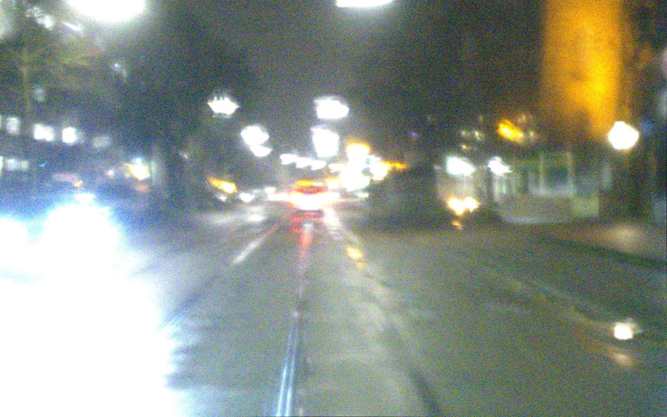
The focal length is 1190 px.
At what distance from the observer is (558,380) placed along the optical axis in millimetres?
9555

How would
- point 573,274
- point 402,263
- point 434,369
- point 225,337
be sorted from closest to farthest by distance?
point 434,369
point 225,337
point 573,274
point 402,263

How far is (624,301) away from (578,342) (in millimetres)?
3946

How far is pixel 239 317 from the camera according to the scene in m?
14.0

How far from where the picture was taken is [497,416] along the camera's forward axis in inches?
320

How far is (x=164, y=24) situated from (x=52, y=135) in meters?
24.2

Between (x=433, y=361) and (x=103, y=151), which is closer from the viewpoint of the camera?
(x=433, y=361)

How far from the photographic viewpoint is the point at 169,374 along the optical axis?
9.86 metres

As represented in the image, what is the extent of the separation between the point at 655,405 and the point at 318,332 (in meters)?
4.80

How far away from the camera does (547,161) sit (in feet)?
155

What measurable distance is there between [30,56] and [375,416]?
1360 inches

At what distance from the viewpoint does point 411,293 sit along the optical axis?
57.2ft

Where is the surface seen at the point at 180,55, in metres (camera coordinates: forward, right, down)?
(69.37, -8.82, -8.64)

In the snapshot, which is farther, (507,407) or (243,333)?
(243,333)

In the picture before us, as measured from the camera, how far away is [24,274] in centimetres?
2101

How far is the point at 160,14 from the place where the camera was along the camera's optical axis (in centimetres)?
6855

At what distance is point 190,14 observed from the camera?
223 feet

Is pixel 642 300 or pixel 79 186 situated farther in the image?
pixel 79 186

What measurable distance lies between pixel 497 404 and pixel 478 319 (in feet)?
18.5

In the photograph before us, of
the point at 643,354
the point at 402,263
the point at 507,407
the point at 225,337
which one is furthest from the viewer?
the point at 402,263

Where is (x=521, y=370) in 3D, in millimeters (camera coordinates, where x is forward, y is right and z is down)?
(9949, 1591, 1382)

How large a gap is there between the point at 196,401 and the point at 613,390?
325 cm

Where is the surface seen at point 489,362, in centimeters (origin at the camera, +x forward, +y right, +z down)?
(1058, 140, 140)
